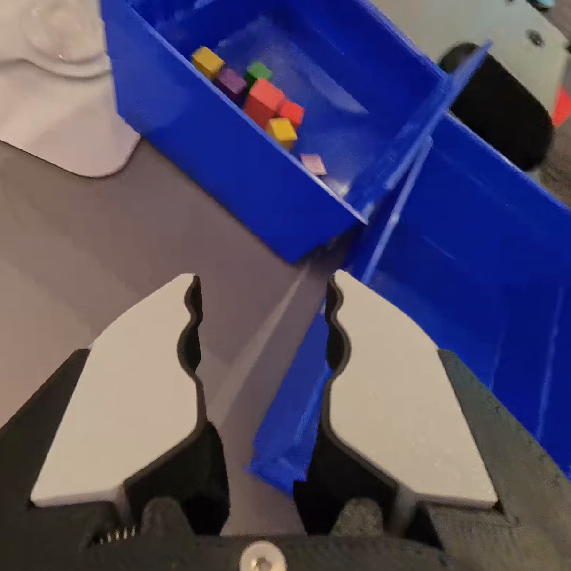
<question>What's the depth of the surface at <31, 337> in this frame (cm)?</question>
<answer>23 centimetres or so.</answer>
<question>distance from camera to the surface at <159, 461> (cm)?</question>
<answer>6 centimetres from the camera.</answer>
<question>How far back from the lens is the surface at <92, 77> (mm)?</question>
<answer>Maybe 310 millimetres.</answer>
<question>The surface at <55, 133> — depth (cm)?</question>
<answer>It's about 28 centimetres away.</answer>
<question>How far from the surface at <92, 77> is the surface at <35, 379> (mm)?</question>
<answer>244 millimetres or so.</answer>
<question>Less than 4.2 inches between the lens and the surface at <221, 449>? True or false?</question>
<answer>false</answer>
